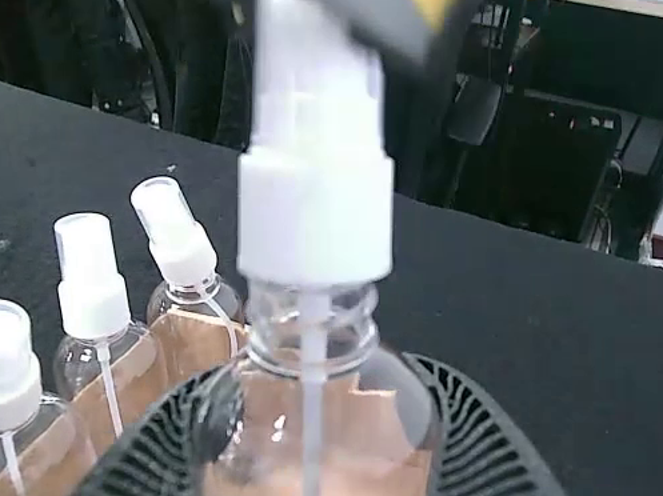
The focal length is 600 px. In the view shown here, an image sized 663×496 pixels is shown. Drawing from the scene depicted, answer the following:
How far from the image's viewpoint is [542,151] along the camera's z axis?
1.589 metres

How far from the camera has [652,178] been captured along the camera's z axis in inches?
62.85

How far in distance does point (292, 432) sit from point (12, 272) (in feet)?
1.102

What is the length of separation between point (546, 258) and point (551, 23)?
1304 mm

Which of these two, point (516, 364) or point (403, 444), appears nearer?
point (403, 444)

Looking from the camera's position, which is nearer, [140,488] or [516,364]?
[140,488]

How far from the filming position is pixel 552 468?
0.291 m

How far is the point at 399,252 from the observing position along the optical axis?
0.417 metres

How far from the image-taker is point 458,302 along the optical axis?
38.1 centimetres

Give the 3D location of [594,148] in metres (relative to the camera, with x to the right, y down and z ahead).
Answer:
(0.662, -0.250, 1.516)

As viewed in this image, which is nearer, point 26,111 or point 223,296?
point 223,296

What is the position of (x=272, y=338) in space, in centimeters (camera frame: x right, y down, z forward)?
(-1.0, 1.5, 9.9)

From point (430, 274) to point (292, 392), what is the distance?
31.0 centimetres

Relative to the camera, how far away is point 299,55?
9.4cm

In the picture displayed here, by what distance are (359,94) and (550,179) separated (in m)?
1.626

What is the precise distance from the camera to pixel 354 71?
96 millimetres

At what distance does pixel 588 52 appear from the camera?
1.524m

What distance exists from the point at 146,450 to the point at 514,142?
1641 millimetres

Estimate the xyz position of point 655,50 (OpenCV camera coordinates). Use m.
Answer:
(0.784, -0.479, 1.461)

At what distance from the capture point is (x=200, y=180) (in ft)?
1.552

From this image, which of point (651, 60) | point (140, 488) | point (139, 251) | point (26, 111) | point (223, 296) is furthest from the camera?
point (651, 60)

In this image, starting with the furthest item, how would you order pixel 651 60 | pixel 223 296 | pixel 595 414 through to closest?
pixel 651 60 → pixel 595 414 → pixel 223 296

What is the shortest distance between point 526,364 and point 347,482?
267mm
